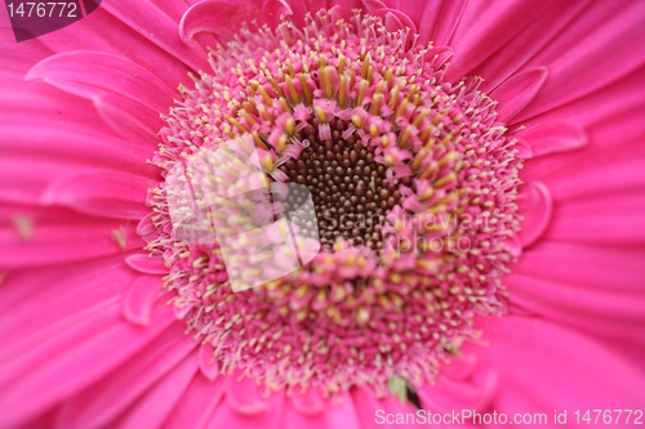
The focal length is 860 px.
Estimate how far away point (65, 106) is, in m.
0.08
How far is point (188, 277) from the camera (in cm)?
8.0
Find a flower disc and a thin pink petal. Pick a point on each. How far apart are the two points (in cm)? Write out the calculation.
Flower disc: pixel (363, 193), depth ≈ 8.1 cm
Thin pink petal: pixel (103, 79), depth ≈ 7.9 cm
Gap in the image plane ≈ 2.6 cm
Depth gap = 8.1 − 7.9 = 0.2 cm
Distance = √(gap in the image plane² + depth gap²) = √(2.6² + 0.2²) = 2.6 cm
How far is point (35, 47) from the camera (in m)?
0.08
